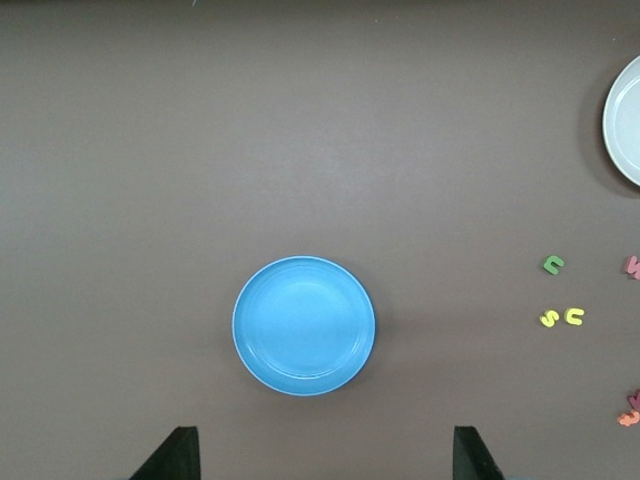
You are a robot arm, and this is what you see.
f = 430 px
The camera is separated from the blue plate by 0.62 m.
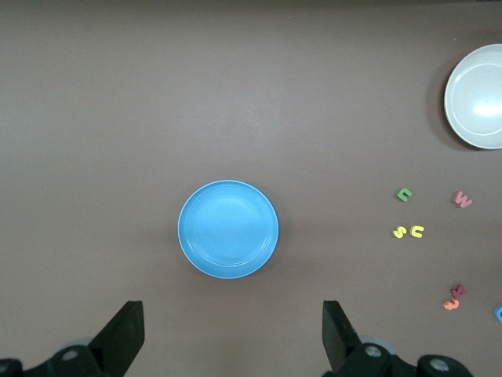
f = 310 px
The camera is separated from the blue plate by 0.62 m.
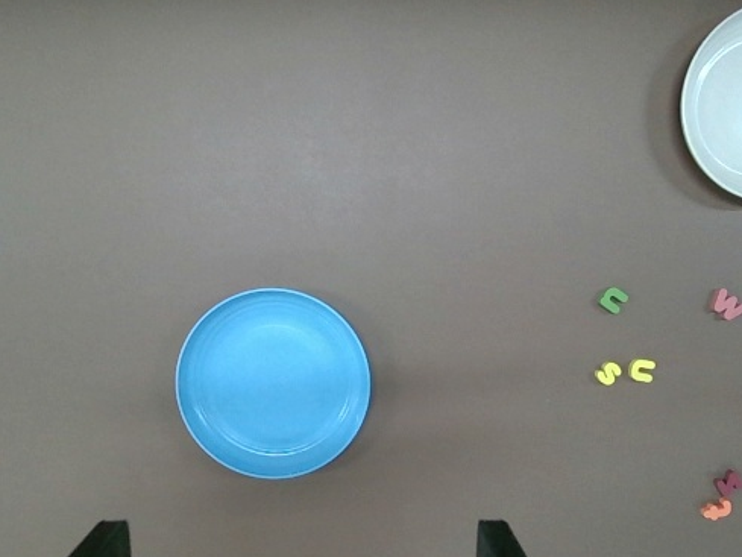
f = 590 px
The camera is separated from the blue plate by 0.62 m.
